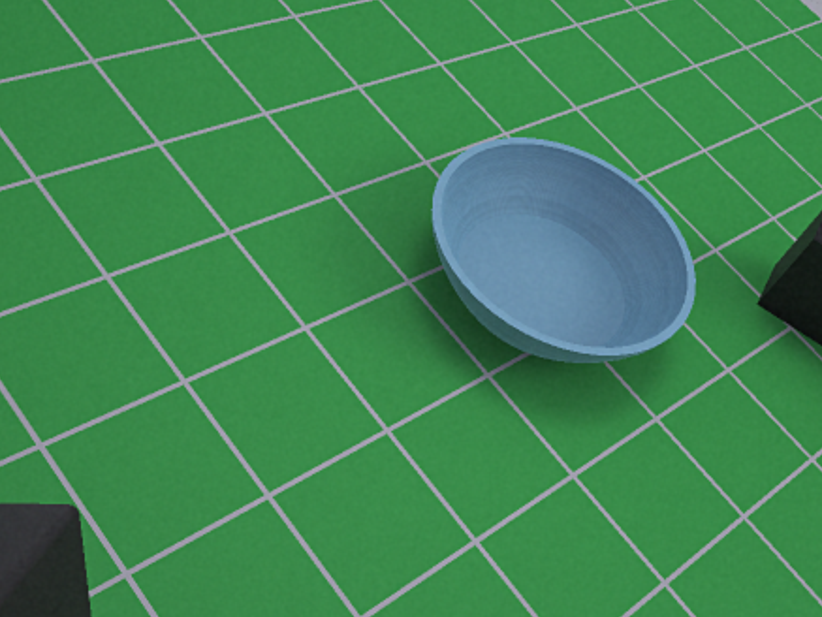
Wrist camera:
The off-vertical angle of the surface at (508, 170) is 30°.
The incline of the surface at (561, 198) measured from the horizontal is 54°.
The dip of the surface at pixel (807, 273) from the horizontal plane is 90°.
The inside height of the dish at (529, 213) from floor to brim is 2.8 cm.
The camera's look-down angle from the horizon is 48°.
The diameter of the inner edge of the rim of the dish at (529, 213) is 11.1 cm.
